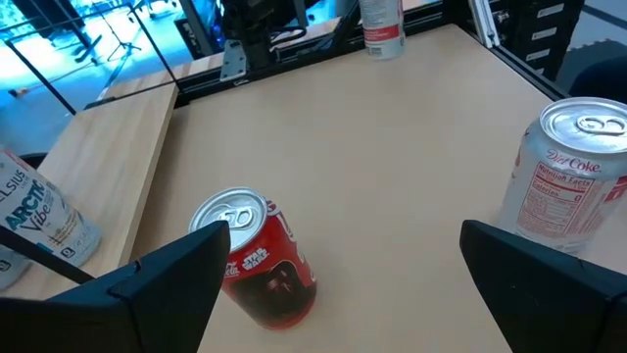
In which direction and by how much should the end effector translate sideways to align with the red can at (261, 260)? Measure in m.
Estimate: 0.046 m to the left.
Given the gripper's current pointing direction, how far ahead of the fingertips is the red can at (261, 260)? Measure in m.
Roughly 0.079 m ahead of the tips.
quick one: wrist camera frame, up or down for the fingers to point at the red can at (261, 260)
It's down.
